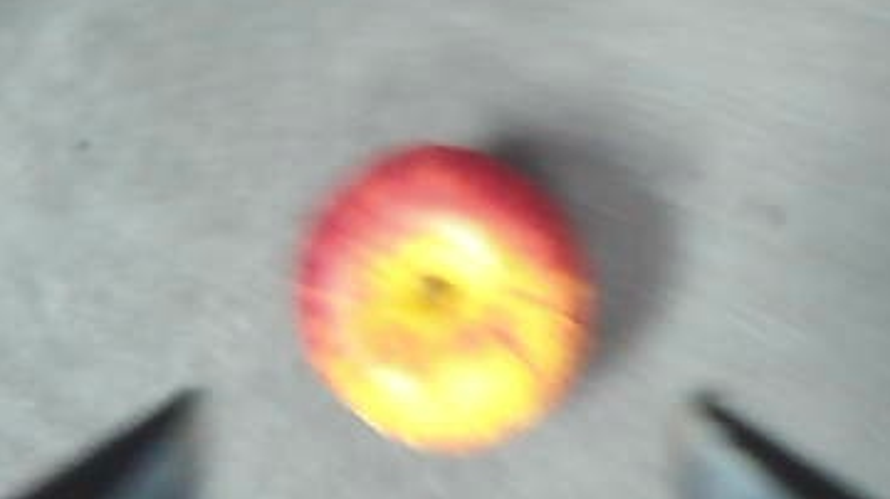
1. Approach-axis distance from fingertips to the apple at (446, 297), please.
That'd be 133 mm.
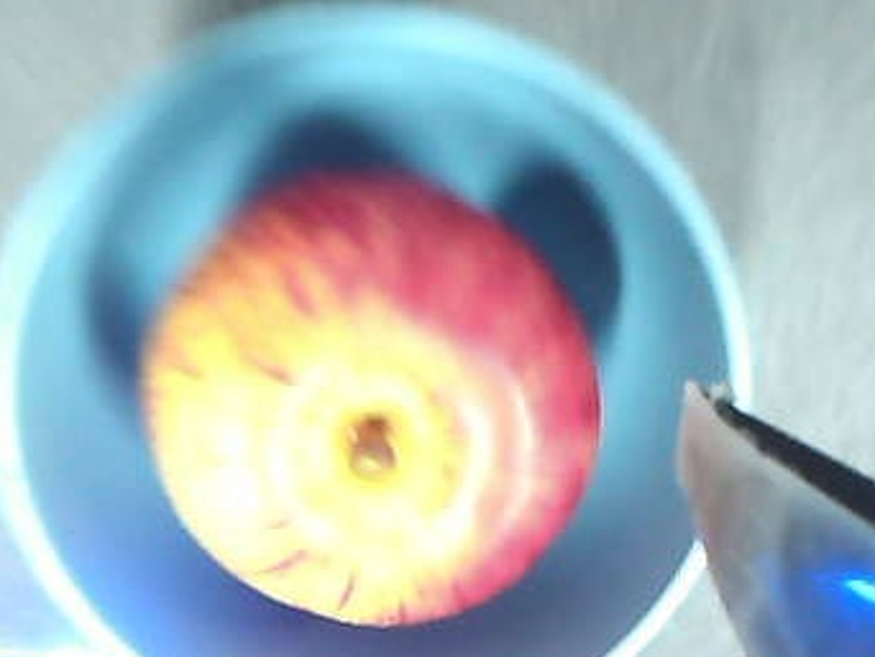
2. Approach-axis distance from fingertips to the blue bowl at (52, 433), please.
That'd be 58 mm.
